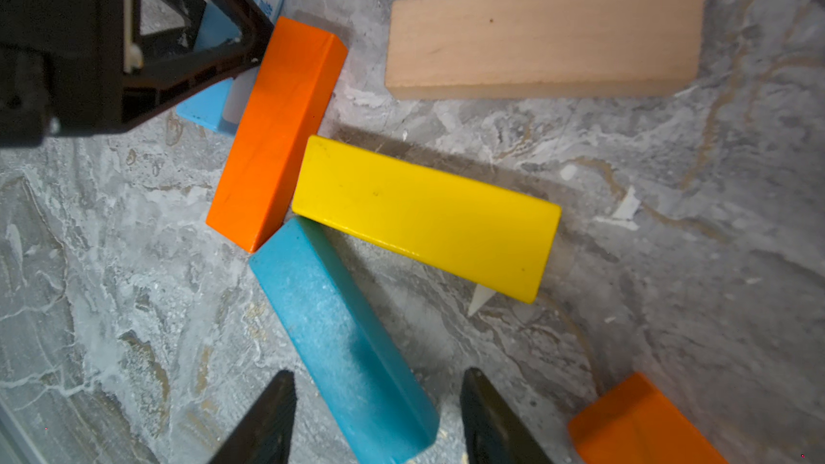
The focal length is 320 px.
Relative to the gripper, how far over to the left or right is the yellow block located at (427, 219)? Report lengths in cm. Positive means right.
Answer:
1.5
Relative to the gripper, how far over to the left or right is the orange block located at (277, 130)? Report lengths in cm. Positive means right.
Answer:
-4.3
Relative to the gripper, how far over to the left or right is the tan block located at (542, 35)? Report lengths in cm. Positive means right.
Answer:
5.0
How far away along the pointing direction is the yellow block located at (427, 219) from the gripper fingertips? Report lengths in cm.
Answer:
3.4
With 2 cm more along my pointing direction, would I still be short of the tan block located at (542, 35)? (yes/no)
Answer:
Yes
To center the gripper's aim on the yellow block located at (427, 219), which vertical direction in the camera picture?
Answer:
up
